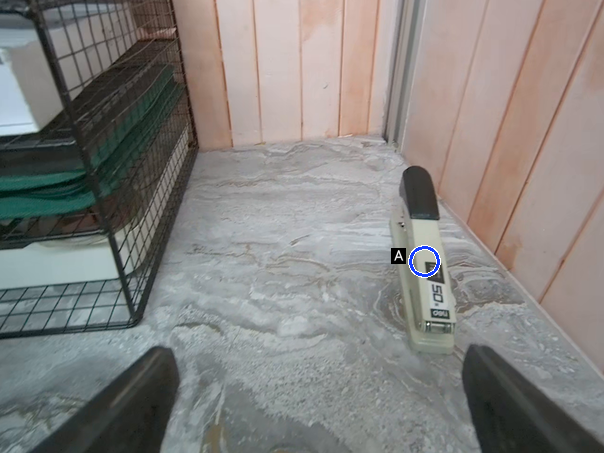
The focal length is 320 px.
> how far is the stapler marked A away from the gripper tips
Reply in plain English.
It's 17.5 cm.
